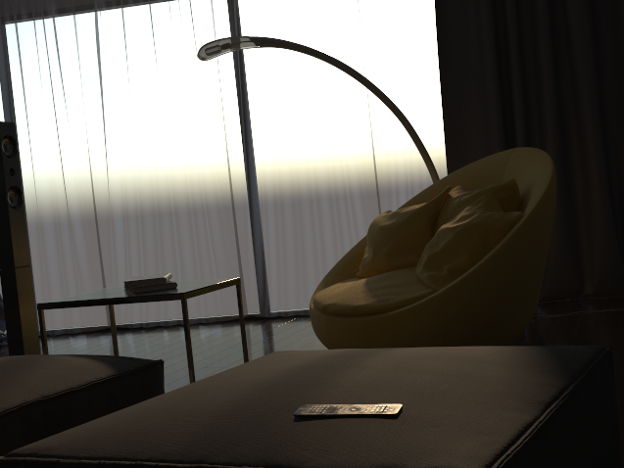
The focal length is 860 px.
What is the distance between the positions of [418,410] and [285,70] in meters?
4.95

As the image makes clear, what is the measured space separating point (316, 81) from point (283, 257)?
1313 millimetres

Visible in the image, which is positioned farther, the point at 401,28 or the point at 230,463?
the point at 401,28

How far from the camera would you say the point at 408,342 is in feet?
11.4

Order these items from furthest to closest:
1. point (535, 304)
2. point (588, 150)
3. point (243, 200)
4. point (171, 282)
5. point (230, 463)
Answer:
point (243, 200)
point (588, 150)
point (535, 304)
point (171, 282)
point (230, 463)

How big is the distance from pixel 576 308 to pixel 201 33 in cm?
337

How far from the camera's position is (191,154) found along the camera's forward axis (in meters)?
6.55

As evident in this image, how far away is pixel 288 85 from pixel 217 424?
4805 mm

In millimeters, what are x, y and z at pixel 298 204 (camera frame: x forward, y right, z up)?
(6344, -96, 219)

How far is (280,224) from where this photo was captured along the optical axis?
20.9 ft

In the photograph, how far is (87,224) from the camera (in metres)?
6.80

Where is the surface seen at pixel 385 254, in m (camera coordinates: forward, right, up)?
(4.23, 0.36, -0.10)

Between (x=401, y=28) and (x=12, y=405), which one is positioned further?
(x=401, y=28)

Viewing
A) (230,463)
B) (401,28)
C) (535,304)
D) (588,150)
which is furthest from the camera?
(401,28)

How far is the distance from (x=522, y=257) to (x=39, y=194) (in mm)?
4505

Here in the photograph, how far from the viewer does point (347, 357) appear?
212 cm

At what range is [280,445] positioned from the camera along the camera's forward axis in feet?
5.15

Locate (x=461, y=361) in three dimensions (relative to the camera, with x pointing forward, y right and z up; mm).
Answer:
(1969, 345, -295)

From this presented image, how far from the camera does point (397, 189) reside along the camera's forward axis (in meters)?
6.11

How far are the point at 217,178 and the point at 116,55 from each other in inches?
47.9

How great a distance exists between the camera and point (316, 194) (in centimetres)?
627

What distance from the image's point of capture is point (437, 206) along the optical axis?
13.9ft

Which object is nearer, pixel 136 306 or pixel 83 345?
pixel 83 345
